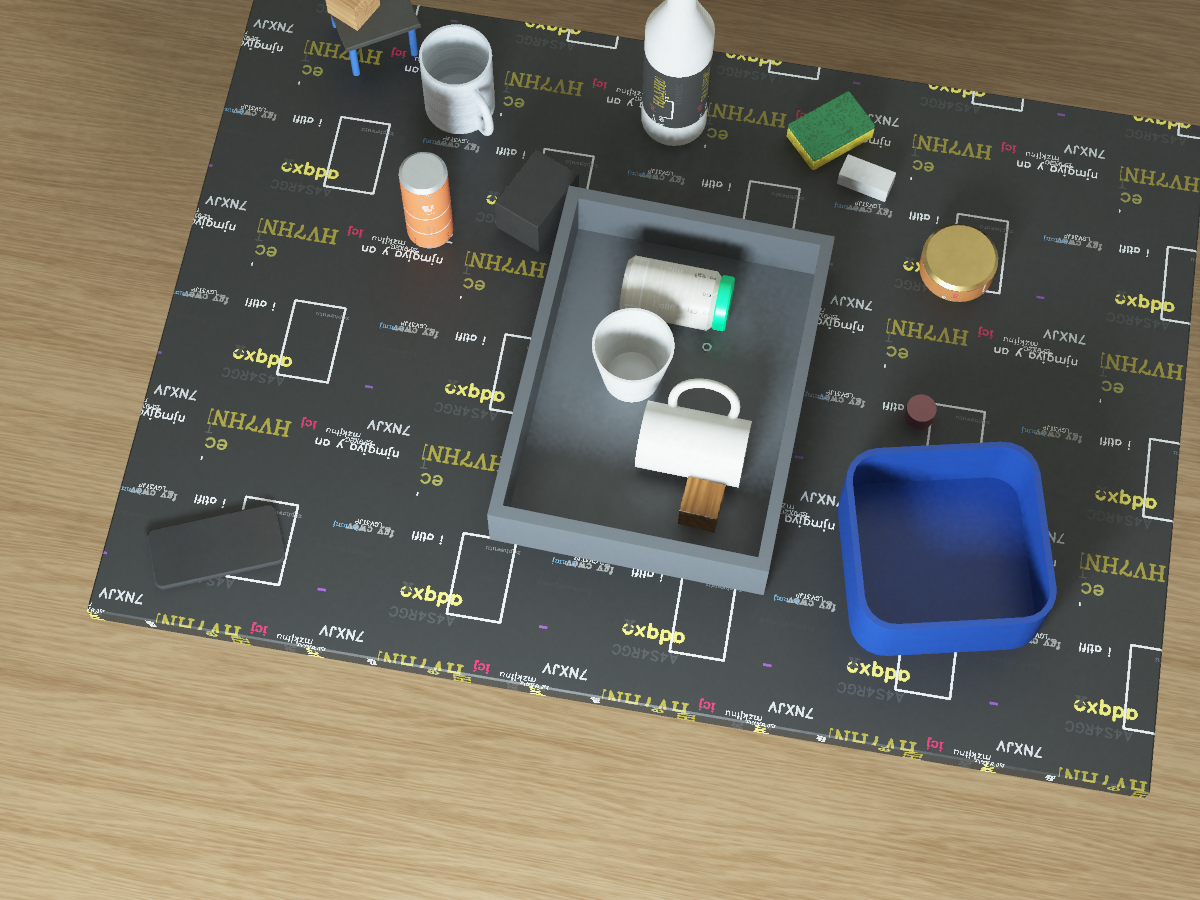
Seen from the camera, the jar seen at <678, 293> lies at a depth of 2.53 m.
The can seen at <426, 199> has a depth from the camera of 2.51 m.
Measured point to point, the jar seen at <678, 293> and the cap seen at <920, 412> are 0.29 m apart.
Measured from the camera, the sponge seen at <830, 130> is 2.66 m away.
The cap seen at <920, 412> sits 2.53 m from the camera.
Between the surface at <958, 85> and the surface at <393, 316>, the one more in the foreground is the surface at <393, 316>.
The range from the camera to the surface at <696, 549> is 2.41 m.
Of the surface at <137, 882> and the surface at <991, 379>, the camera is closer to the surface at <991, 379>.
